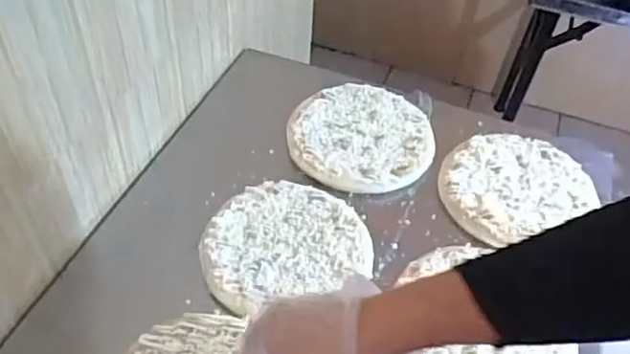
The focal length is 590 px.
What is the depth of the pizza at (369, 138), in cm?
85.0
